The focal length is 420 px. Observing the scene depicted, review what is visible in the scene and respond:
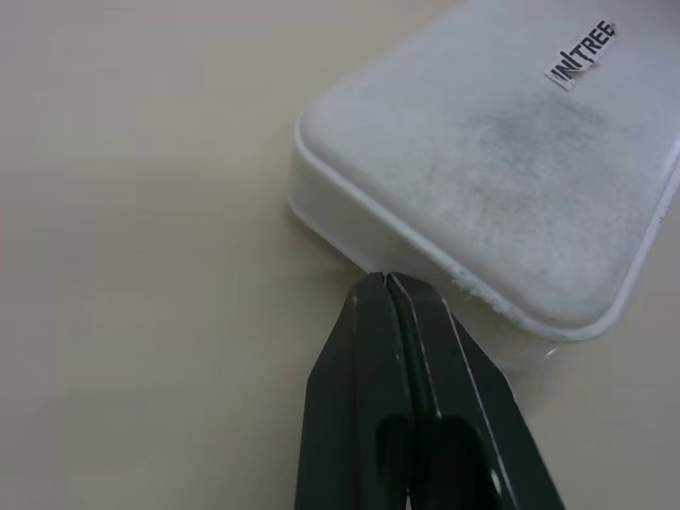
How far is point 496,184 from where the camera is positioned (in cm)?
9.6

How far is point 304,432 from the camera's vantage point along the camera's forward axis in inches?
2.27

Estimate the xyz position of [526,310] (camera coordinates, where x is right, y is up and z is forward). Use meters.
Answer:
(0.037, -0.011, 0.083)

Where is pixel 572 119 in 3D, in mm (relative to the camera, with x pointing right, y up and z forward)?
(63, 37, 112)

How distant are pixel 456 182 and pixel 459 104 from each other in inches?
1.07

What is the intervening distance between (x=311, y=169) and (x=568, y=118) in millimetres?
73

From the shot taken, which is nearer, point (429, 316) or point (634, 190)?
point (429, 316)

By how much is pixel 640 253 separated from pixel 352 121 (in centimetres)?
7.2

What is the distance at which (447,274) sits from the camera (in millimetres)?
86

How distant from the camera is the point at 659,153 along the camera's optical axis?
11.3cm

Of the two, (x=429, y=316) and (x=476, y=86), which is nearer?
(x=429, y=316)

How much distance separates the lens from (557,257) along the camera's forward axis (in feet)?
0.286

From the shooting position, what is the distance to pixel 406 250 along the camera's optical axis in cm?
9.0

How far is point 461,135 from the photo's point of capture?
10.2 centimetres

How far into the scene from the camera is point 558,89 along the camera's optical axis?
118mm

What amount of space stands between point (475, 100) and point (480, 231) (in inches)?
1.67

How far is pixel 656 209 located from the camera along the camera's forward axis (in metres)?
0.101

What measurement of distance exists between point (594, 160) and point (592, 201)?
0.015m

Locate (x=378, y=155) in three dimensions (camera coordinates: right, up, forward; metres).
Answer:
(0.009, 0.023, 0.094)
